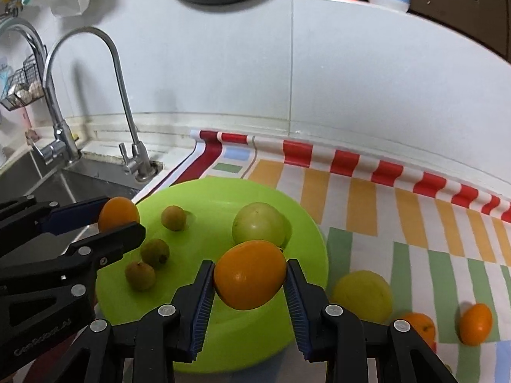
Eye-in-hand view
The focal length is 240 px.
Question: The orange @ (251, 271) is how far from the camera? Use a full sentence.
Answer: The distance between the lens and the orange @ (251, 271) is 99 millimetres.

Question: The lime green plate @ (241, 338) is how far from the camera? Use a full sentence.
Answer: The distance between the lens and the lime green plate @ (241, 338) is 152 millimetres.

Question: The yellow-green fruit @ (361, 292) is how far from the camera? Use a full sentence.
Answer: The distance between the lens and the yellow-green fruit @ (361, 292) is 144 millimetres.

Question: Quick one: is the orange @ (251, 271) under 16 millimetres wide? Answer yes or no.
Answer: No

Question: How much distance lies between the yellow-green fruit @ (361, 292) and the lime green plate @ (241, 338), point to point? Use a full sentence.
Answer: Taking depth into account, the yellow-green fruit @ (361, 292) and the lime green plate @ (241, 338) are 93 millimetres apart.

